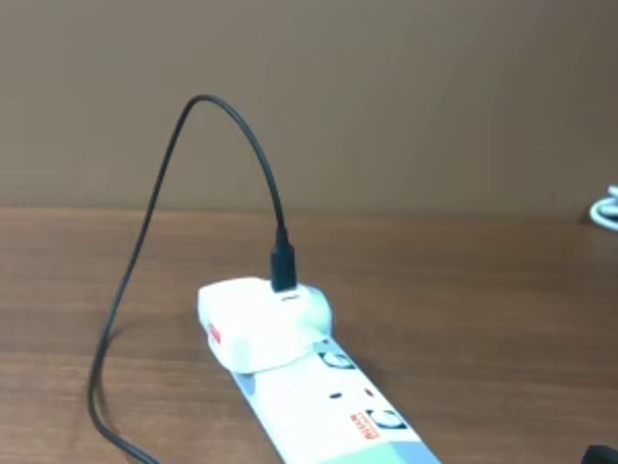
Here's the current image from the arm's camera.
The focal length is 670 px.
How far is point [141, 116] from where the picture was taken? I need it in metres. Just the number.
0.611

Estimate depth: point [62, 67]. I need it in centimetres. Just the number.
58.6

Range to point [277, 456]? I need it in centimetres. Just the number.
35.1

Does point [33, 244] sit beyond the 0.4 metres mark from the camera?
Yes

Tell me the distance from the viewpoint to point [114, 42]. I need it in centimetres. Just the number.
58.1

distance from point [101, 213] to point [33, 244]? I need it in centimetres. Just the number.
8.3

